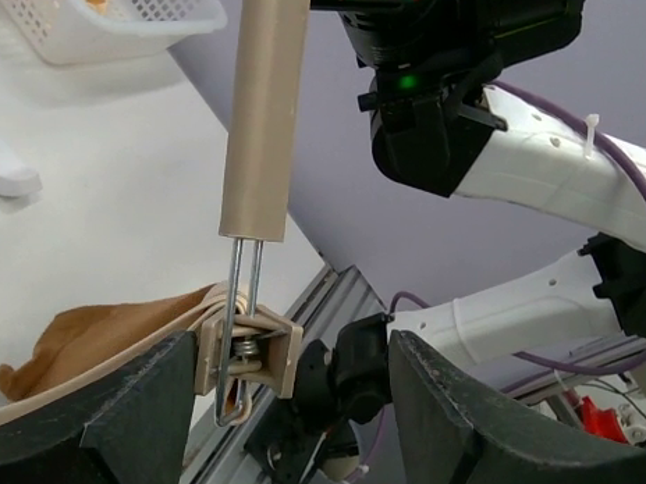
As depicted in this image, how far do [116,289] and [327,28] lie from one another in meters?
0.456

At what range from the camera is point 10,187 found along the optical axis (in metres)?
0.446

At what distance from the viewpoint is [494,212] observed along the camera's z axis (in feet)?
2.541

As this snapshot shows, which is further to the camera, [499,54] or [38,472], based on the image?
[499,54]

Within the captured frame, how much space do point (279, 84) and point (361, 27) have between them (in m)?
0.152

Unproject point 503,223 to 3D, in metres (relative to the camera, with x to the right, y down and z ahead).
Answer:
(0.255, -0.026, 0.777)

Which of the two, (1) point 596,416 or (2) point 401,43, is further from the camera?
(1) point 596,416

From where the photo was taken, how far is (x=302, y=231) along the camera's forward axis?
0.864m

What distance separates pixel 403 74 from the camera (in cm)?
31.6

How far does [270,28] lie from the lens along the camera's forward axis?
5.66 inches

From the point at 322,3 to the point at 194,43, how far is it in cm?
65.1

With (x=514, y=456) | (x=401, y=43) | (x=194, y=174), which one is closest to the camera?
(x=514, y=456)

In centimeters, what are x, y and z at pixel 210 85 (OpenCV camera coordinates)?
(-16.7, -23.2, 82.4)

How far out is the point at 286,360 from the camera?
0.159 m

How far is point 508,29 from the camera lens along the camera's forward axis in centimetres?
29.1

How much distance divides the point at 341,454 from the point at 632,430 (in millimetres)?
1049

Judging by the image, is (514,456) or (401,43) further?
(401,43)

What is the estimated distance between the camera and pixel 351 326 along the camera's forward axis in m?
0.558

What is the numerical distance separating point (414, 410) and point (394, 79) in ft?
0.802

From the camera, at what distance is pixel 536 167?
351 mm

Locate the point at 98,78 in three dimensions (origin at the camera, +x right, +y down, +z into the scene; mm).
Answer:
(-255, -185, 624)

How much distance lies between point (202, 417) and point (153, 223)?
0.694 feet

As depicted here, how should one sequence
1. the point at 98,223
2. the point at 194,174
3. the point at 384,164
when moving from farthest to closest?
the point at 194,174, the point at 98,223, the point at 384,164
